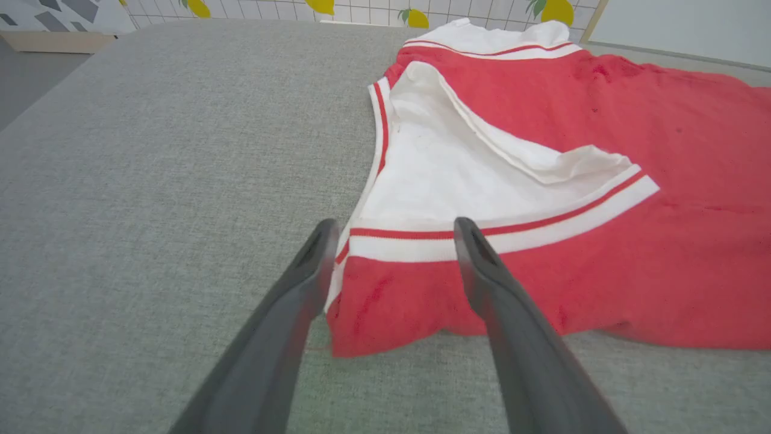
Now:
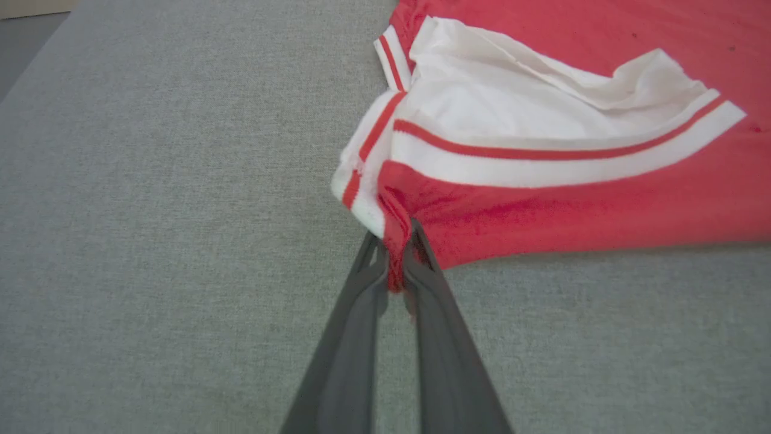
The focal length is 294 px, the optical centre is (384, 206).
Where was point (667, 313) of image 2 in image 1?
out of view
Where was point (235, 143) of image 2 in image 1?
[183, 299]
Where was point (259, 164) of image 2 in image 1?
[207, 336]
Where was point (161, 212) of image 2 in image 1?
[71, 386]
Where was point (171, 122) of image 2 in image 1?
[116, 254]
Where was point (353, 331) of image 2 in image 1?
on the gripper
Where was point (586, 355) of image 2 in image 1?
out of view
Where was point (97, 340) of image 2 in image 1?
out of view
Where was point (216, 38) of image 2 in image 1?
[195, 150]
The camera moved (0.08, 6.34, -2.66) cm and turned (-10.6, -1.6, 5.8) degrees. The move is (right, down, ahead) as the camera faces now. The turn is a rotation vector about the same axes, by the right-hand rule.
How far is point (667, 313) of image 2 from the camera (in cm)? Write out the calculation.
In image 1: out of view, so can't triangulate
Estimated depth ≈ 12.6 cm
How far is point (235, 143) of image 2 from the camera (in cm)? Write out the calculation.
In image 1: (183, 299)
Lens distortion: small
Without the rotation = (183, 299) rotated by (10.6, 1.6, -5.8) degrees = (210, 259)
Parallax in y = 259 - 143 = 116 px
Pixels from centre = 259 - 206 = 53 px
Depth = (focal length * move down - pixels from centre * move ahead) / parallax = (294 * 6.34 - 53 * (-2.66)) / 116 = (1863.96 - (-140.98)) / 116 = 2004.94 / 116 = 17.3 cm
